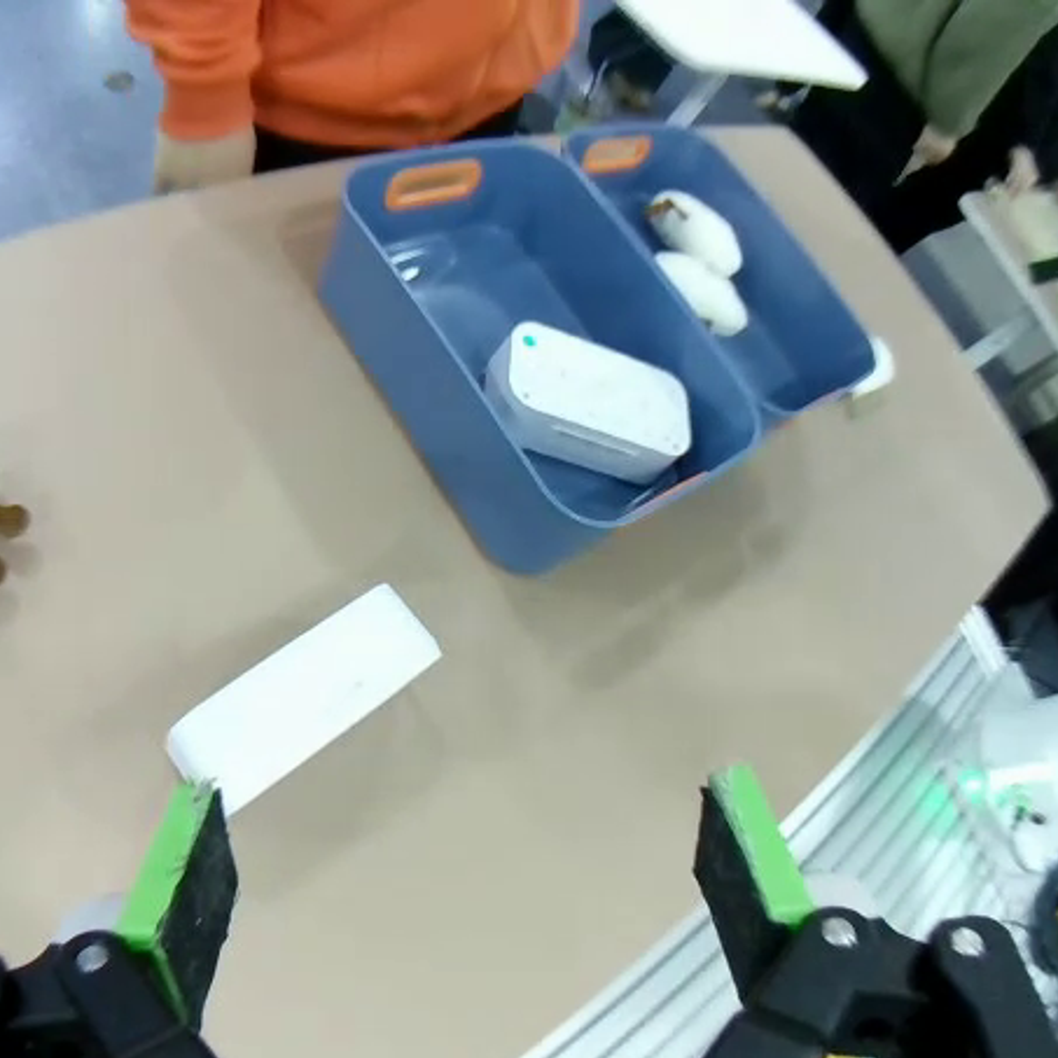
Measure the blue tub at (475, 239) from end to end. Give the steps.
Real span ≈ 29.8 cm
Opposite edges: (409, 153), (644, 516)
Span in the image = √((644 − 409)² + (516 − 153)²) = 432 px
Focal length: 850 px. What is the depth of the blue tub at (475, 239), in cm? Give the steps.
Distance = focal length × real span ÷ span in the image = 850 × 29.8 ÷ 432 = 58.6 cm
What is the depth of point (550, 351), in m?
0.54
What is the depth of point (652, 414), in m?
0.55
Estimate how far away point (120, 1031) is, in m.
0.08
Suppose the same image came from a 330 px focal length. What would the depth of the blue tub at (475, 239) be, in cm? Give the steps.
Distance = focal length × real span ÷ span in the image = 330 × 29.8 ÷ 432 = 22.8 cm
